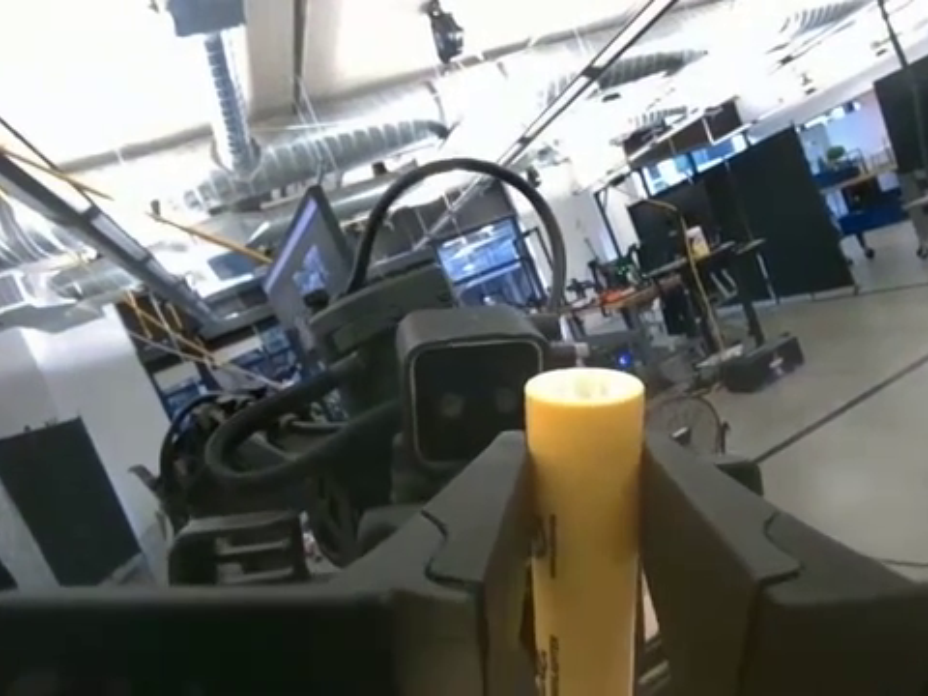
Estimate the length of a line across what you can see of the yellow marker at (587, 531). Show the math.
True size ≈ 1.5 cm
Edge pixels: (538, 531), (637, 531)
Size in the image = 637 − 538 = 99 px
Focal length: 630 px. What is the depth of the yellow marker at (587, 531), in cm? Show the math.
Depth = focal length × true size ÷ size in the image = 630 × 1.5 ÷ 99 = 9.5 cm
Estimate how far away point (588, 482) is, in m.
0.093
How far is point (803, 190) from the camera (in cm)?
486.4
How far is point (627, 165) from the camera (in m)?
5.257
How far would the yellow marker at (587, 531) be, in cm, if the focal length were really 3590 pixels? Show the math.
Depth = focal length × true size ÷ size in the image = 3590 × 1.5 ÷ 99 = 54.4 cm
